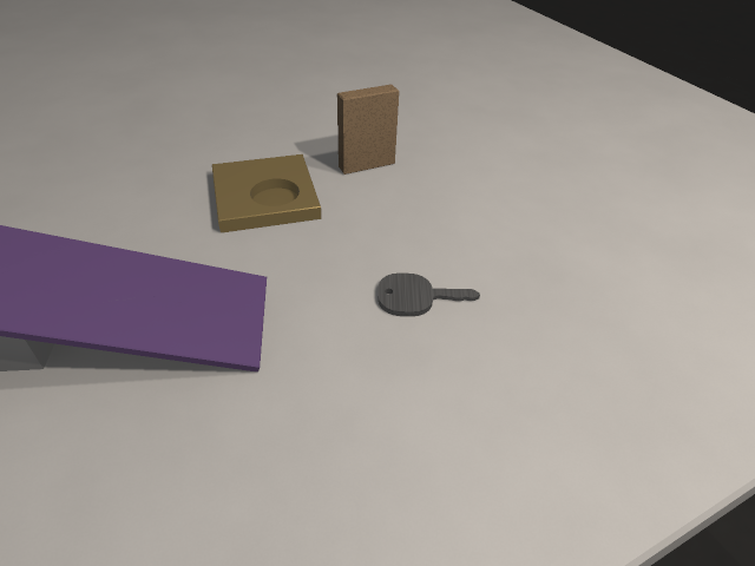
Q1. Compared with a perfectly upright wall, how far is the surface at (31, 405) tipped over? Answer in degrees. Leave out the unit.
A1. 90

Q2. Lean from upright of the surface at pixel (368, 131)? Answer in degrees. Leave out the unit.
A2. 0

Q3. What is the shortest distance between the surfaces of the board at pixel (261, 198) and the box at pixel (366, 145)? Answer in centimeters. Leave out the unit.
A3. 2.2

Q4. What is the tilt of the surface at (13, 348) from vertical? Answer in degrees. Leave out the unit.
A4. 0

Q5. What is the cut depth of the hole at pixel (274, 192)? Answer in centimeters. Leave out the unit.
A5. 0.7

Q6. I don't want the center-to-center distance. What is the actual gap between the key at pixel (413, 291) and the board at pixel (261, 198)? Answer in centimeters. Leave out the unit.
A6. 6.3

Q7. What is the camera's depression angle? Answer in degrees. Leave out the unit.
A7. 43

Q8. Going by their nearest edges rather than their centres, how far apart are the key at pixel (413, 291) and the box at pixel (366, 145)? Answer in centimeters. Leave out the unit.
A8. 10.1

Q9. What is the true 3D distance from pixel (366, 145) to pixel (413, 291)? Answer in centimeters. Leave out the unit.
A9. 12.0

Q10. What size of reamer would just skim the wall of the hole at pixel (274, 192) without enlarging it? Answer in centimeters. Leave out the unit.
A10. 2.9

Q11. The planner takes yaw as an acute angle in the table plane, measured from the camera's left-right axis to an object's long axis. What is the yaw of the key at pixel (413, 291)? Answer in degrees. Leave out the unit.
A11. 0

